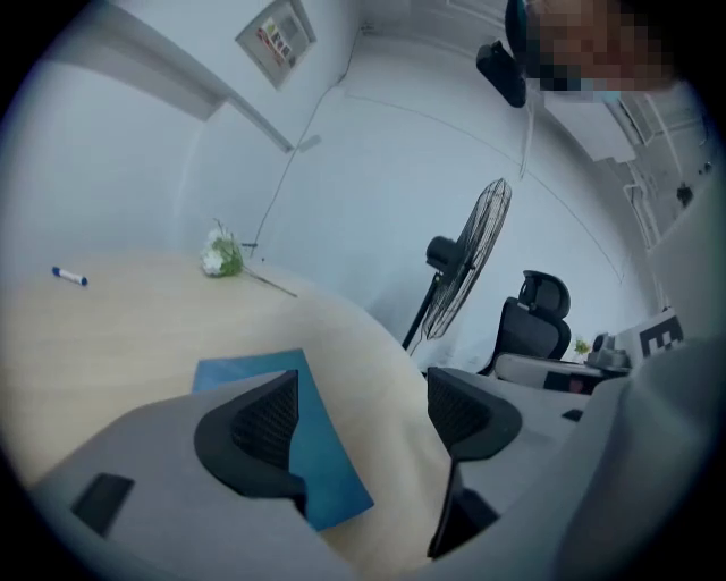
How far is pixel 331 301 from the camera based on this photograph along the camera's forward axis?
1.899 ft

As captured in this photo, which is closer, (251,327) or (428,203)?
(251,327)

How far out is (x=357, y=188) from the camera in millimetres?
1212

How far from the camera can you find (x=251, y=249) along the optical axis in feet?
4.12

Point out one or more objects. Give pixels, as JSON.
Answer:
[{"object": "notebook", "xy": [329, 465]}]

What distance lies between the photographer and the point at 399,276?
53.51 inches

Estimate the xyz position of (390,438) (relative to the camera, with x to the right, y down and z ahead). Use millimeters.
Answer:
(40, 204, 197)

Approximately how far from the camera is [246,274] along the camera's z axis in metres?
0.51

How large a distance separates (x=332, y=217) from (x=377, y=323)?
1.06m

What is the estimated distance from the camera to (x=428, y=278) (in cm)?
134.1

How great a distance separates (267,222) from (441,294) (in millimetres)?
1462

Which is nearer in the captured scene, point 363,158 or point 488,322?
point 363,158

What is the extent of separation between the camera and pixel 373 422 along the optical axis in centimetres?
21.5

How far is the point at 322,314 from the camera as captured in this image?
1.526 feet

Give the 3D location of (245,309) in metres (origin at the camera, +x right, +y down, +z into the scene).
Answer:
(-0.264, 0.036, 0.345)

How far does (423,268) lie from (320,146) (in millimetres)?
1307

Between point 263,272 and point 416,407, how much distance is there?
61.7 centimetres
